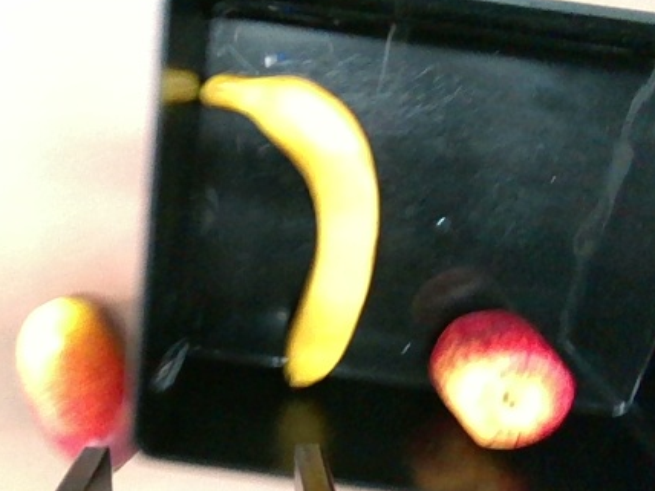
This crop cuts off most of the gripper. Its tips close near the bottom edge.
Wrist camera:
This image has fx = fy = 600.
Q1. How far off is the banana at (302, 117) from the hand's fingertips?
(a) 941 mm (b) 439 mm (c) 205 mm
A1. c

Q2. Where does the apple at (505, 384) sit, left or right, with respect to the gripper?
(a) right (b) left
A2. a

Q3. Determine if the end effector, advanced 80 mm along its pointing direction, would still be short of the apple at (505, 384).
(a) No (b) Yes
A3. b

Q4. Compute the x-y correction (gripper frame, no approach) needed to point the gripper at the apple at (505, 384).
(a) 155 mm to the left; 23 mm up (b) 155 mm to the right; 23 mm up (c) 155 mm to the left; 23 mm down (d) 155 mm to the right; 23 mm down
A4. d

